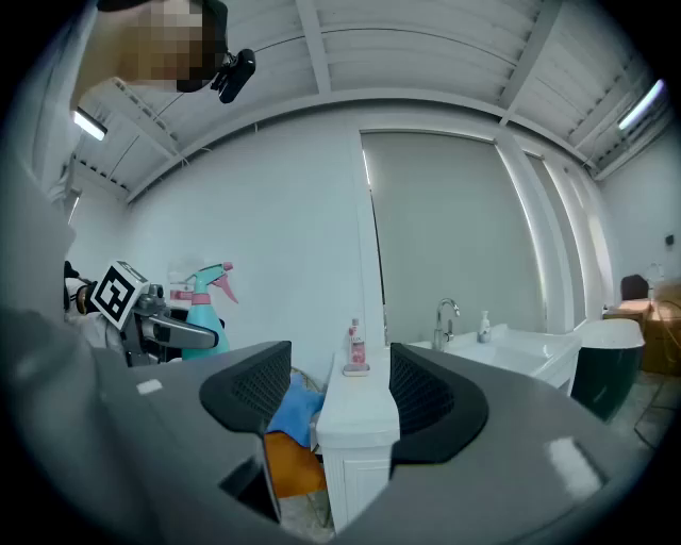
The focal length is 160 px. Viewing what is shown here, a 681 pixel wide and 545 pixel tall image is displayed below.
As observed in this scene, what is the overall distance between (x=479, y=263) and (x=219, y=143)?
2.69 metres

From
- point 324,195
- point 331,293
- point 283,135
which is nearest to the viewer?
point 331,293

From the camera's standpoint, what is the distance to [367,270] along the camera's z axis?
0.82 metres

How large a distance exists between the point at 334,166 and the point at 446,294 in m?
1.11

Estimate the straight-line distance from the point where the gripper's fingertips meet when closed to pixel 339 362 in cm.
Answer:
67.3

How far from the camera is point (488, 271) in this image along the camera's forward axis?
88.4 cm

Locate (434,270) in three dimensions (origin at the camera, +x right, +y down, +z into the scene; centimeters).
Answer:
(58.4, 1.1, 92.7)

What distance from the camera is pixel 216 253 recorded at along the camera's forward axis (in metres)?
0.95

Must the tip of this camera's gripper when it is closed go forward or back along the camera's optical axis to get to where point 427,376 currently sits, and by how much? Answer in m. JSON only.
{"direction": "back", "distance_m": 0.052}

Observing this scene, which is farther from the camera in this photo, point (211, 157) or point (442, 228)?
point (211, 157)

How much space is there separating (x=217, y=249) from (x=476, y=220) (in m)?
1.88

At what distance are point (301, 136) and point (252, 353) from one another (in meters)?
1.56

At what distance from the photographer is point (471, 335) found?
0.69 m

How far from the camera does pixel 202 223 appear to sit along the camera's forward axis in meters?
1.03

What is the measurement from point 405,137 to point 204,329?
5.920ft

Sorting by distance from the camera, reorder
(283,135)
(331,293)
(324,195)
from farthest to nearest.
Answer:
(283,135) > (324,195) > (331,293)

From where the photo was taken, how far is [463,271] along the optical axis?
0.91m

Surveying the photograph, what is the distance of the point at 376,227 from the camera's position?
3.336 ft

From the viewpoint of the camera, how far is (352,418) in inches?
12.36

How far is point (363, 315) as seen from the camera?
0.78 m

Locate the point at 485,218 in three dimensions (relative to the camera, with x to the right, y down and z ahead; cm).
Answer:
(110.3, -38.6, 95.7)

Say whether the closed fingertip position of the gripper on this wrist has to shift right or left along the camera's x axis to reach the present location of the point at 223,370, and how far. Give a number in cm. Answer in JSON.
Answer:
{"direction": "left", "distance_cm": 3.7}

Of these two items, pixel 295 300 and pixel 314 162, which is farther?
pixel 314 162

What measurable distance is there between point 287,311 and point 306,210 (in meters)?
0.60

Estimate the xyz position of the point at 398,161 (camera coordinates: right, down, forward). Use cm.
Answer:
(45.9, -87.3, 111.7)

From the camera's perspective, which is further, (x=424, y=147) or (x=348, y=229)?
(x=424, y=147)

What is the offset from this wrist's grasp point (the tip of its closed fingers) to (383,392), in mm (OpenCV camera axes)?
(139, 334, 318)
